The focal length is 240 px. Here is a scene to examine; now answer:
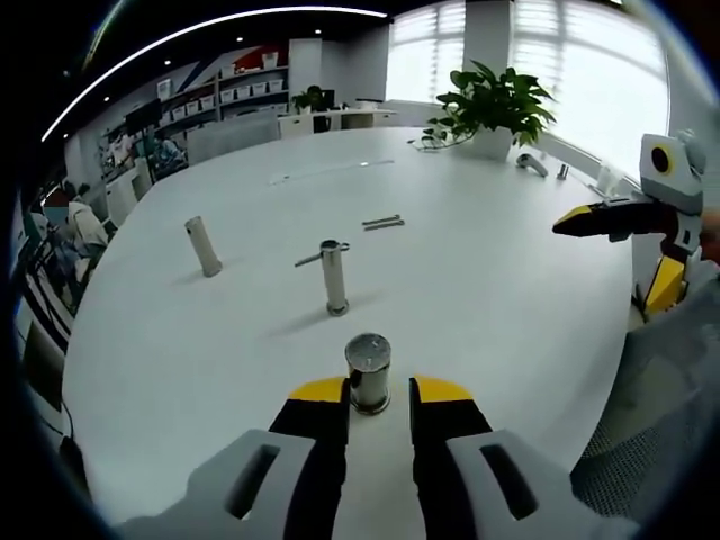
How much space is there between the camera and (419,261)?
0.242 m

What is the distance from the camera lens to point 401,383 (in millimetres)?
147

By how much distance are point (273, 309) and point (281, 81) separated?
510.9 centimetres

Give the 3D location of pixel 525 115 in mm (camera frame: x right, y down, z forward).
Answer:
(477, -508, 516)

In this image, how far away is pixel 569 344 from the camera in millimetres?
161

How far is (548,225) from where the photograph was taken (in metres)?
0.335

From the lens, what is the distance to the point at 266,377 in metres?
0.143

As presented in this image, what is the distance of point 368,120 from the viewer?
2667 mm

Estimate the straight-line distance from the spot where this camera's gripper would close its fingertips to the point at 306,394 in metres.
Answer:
0.044

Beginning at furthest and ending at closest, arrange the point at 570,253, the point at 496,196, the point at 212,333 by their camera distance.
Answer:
the point at 496,196
the point at 570,253
the point at 212,333

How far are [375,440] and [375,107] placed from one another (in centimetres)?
382.9

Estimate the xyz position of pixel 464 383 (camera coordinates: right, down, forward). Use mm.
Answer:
(61, 75, 146)

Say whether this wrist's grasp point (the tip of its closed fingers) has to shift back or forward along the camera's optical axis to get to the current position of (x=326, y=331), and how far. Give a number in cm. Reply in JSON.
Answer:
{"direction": "forward", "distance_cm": 6.1}

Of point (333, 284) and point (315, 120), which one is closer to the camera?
point (333, 284)

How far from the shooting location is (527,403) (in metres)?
0.129

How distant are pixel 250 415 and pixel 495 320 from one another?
20.5 cm

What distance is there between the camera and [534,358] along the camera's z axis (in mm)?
156

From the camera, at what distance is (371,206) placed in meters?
0.333

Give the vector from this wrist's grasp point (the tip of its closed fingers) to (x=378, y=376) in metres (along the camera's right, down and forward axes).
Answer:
(-0.002, -0.014, -0.018)

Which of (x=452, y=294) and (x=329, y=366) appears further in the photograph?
(x=452, y=294)

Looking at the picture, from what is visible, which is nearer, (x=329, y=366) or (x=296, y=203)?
(x=329, y=366)

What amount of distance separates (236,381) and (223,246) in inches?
7.38

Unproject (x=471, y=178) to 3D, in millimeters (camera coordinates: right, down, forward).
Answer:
(214, -216, 470)

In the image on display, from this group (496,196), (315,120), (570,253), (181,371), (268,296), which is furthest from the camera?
(315,120)

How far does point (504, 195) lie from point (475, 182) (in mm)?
69

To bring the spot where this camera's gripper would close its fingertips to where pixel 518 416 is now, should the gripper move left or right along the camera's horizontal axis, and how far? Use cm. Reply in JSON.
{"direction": "right", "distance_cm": 9.5}

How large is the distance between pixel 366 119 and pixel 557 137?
2346 mm
